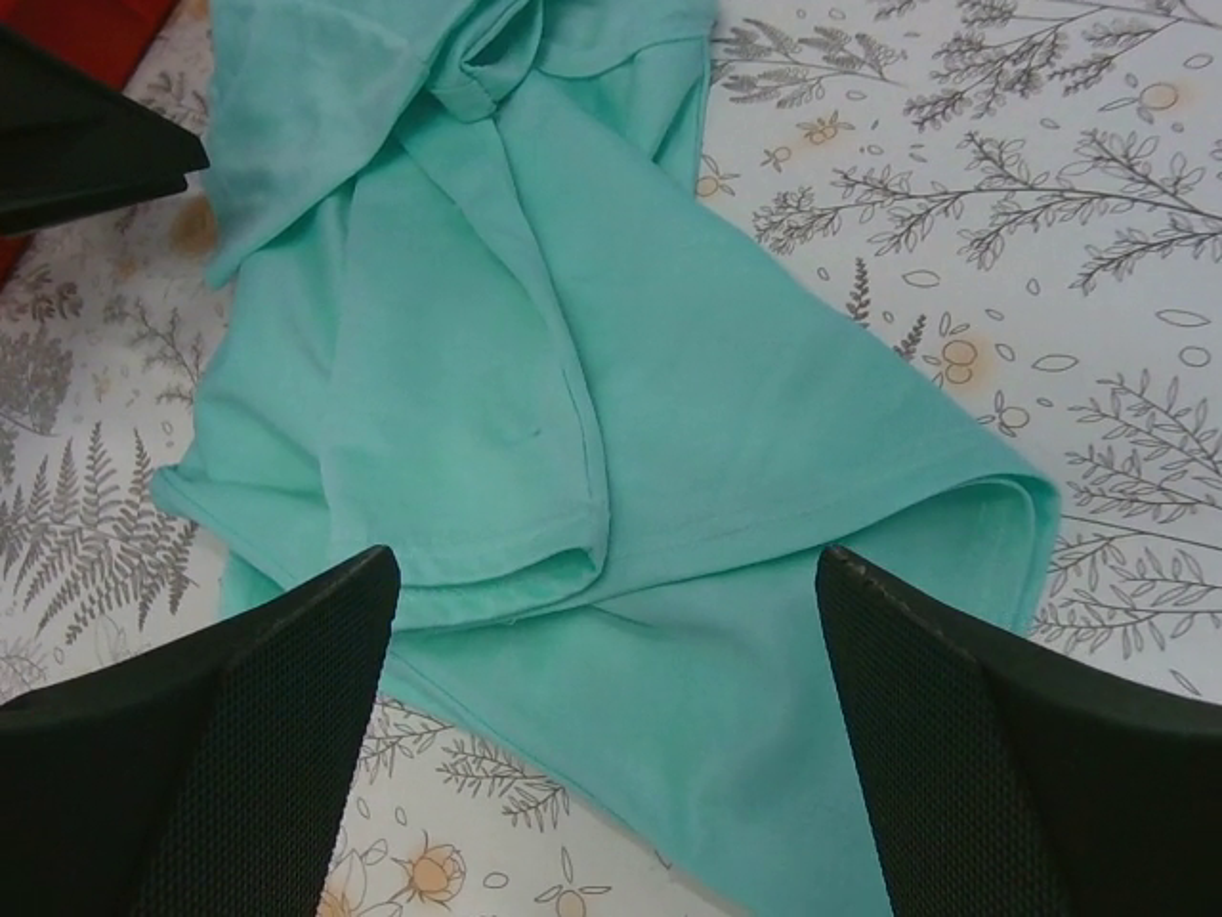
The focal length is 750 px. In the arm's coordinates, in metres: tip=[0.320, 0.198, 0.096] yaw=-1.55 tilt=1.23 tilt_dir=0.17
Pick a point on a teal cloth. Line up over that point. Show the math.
Teal cloth: pixel (506, 363)
Spot straight below the gripper: (711, 614)
Offset right in the picture ≈ -0.062 m
Offset up in the picture ≈ 0.084 m
Picture right, in the arm's axes = (cos(yaw), sin(yaw)) = (cos(-1.55), sin(-1.55)) = (0.021, -1.000)
Picture up, in the arm's axes = (-sin(yaw), cos(yaw)) = (1.000, 0.021)
Move = offset right × picture right + offset up × picture up = -0.062 × (0.021, -1.000) + 0.084 × (1.000, 0.021) = (0.083, 0.064) m
Goal = tip + move = (0.320, 0.198) + (0.083, 0.064) = (0.403, 0.262) m
Distance to move = √(0.083² + 0.064²) = 0.105 m
Lined up before the move (within 0.02 m)? 0.105 ≥ 0.02, so no
